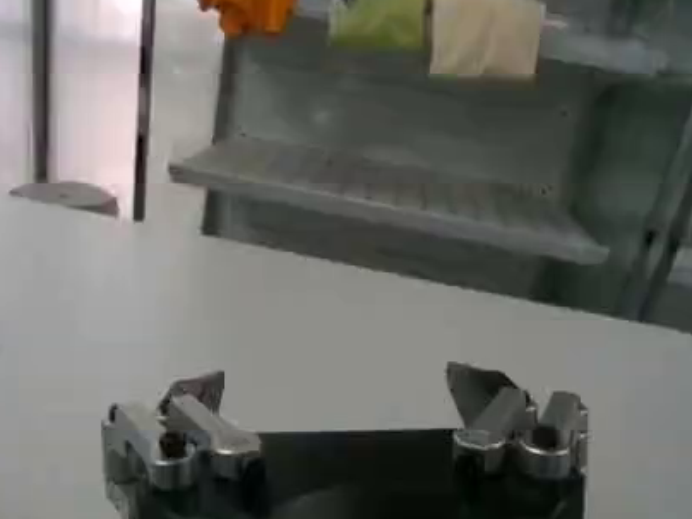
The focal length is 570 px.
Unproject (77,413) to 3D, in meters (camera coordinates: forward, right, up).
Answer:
(0.330, -0.160, -0.092)

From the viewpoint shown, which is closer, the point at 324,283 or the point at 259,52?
the point at 324,283

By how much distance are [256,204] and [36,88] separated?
884 mm

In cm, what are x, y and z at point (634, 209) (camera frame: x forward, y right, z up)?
(129.2, 64.8, 11.1)

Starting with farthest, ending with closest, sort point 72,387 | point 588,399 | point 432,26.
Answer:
point 432,26, point 588,399, point 72,387

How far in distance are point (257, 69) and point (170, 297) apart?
1100mm

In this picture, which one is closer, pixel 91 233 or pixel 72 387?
pixel 72 387

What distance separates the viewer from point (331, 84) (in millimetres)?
1444

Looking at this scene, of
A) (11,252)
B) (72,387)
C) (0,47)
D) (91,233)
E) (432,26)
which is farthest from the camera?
(0,47)

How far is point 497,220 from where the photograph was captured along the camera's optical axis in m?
1.18

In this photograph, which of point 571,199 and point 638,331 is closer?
point 638,331

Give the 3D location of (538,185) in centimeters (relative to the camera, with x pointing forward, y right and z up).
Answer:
(145.8, 48.9, 18.7)

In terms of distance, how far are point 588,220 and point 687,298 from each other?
0.34m

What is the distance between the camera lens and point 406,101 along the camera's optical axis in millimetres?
1433

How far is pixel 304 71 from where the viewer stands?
4.730ft

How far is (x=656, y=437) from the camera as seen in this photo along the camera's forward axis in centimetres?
41.8

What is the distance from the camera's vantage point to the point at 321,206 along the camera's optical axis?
1156mm

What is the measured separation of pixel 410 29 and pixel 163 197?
857mm

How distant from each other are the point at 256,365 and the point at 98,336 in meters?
0.12

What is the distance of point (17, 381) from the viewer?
1.141 ft

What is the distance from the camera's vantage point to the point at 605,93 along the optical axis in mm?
1347

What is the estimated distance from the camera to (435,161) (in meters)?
1.48

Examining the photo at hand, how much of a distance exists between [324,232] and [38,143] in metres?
1.06
